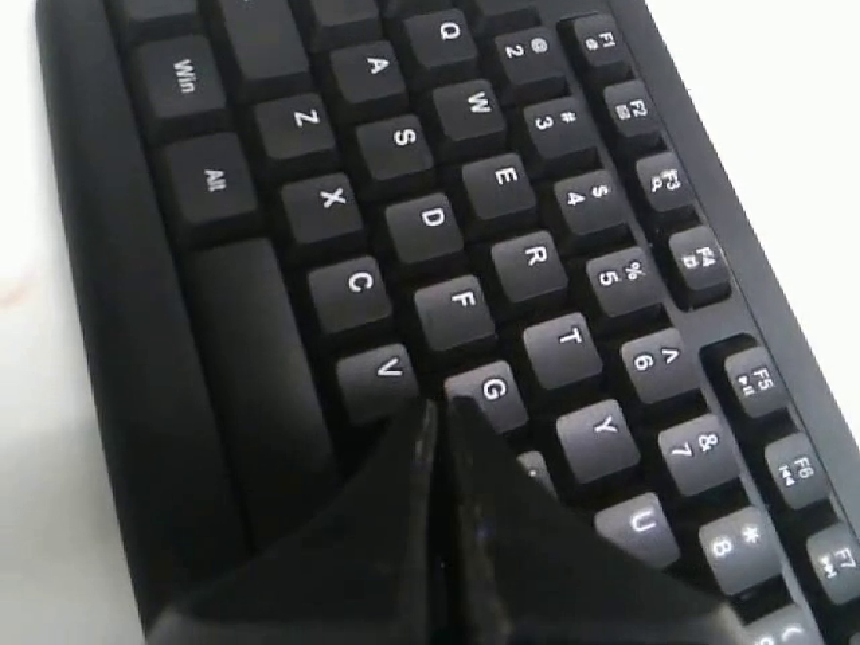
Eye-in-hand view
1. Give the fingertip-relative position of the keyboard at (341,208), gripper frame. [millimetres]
19 mm left, 42 mm up, 34 mm forward
